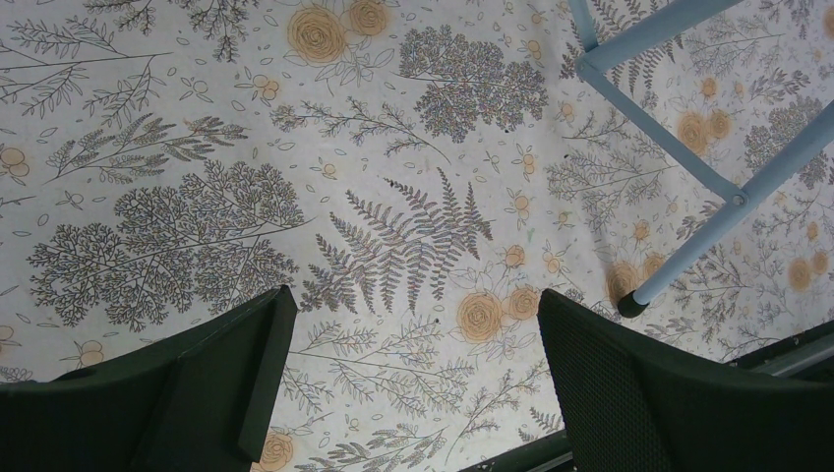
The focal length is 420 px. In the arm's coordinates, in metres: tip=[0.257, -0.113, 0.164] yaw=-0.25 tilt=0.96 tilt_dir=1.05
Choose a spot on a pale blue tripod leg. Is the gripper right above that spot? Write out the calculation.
Pale blue tripod leg: pixel (814, 137)
Going straight down, the gripper lands at: (337, 275)
Offset right in the image ~ 0.207 m
Offset up in the image ~ 0.073 m
Image right, in the arm's axes = (cos(yaw), sin(yaw)) = (cos(-0.25), sin(-0.25)) = (0.969, -0.247)
Image up, in the arm's axes = (-sin(yaw), cos(yaw)) = (0.247, 0.969)
Move = offset right * image right + offset up * image up = 0.207 * (0.969, -0.247) + 0.073 * (0.247, 0.969) = (0.219, 0.020) m
Goal = tip + move = (0.257, -0.113) + (0.219, 0.020) = (0.476, -0.093) m
Distance to move = sqrt(0.219**2 + 0.020**2) = 0.220 m
Lined up (within 0.02 m)? 0.220 >= 0.02, so no
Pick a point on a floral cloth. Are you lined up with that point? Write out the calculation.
Floral cloth: pixel (363, 151)
Going straight down, the gripper lands at: (337, 275)
Offset right in the image ~ 0.017 m
Offset up in the image ~ 0.087 m
Image right, in the arm's axes = (cos(yaw), sin(yaw)) = (cos(-0.25), sin(-0.25)) = (0.969, -0.247)
Image up, in the arm's axes = (-sin(yaw), cos(yaw)) = (0.247, 0.969)
Move = offset right * image right + offset up * image up = 0.017 * (0.969, -0.247) + 0.087 * (0.247, 0.969) = (0.038, 0.080) m
Goal = tip + move = (0.257, -0.113) + (0.038, 0.080) = (0.295, -0.033) m
Distance to move = sqrt(0.038**2 + 0.080**2) = 0.089 m
Lined up (within 0.02 m)? 0.089 >= 0.02, so no
